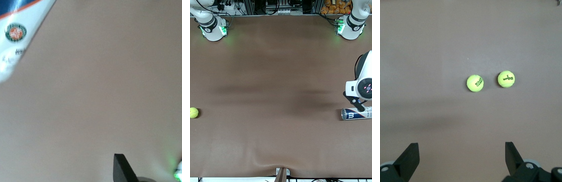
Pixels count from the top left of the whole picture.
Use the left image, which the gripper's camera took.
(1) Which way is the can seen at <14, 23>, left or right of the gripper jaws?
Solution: left
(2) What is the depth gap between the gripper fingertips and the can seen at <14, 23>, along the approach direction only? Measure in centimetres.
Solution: 9.9 cm
